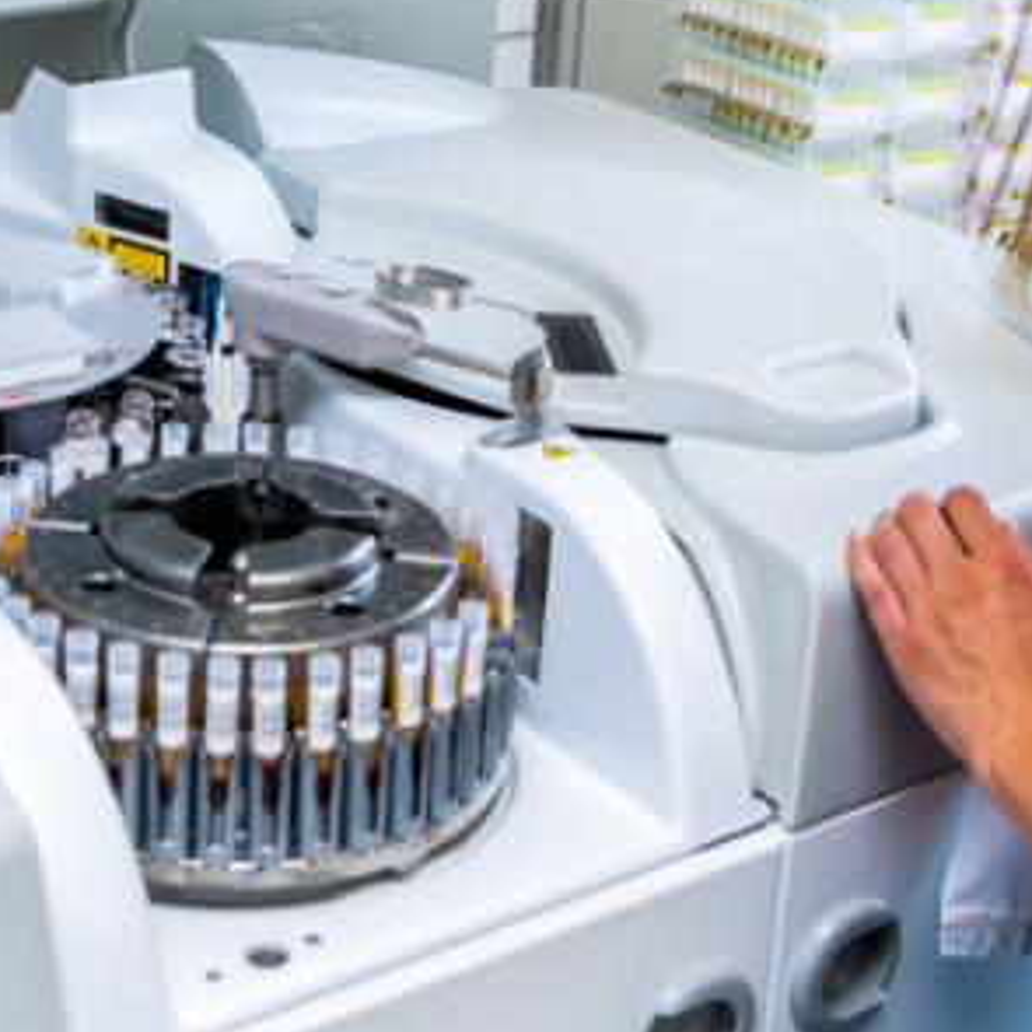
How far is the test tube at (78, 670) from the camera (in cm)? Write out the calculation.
Opposite edges: (80, 626), (80, 722)
Real size ≈ 4.4 cm
Size in pixels = 722 - 626 = 96 px
Focal length ≈ 2180 px
Depth = focal length * real size / size in pixels = 2180 * 4.4 / 96 = 99.9 cm
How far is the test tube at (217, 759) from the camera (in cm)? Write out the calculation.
Opposite edges: (222, 652), (216, 866)
Real size ≈ 9.7 cm
Size in pixels = sqrt((222 - 216)^2 + (866 - 652)^2) = 214 px
Depth = focal length * real size / size in pixels = 2180 * 9.7 / 214 = 98.8 cm
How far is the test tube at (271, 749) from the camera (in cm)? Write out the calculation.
Opposite edges: (268, 655), (268, 866)
Real size ≈ 9.7 cm
Size in pixels = 866 - 655 = 211 px
Depth = focal length * real size / size in pixels = 2180 * 9.7 / 211 = 100.2 cm
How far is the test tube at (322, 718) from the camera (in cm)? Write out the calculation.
Opposite edges: (326, 651), (322, 771)
Real size ≈ 5.5 cm
Size in pixels = sqrt((326 - 322)^2 + (771 - 651)^2) = 120 px
Depth = focal length * real size / size in pixels = 2180 * 5.5 / 120 = 99.9 cm
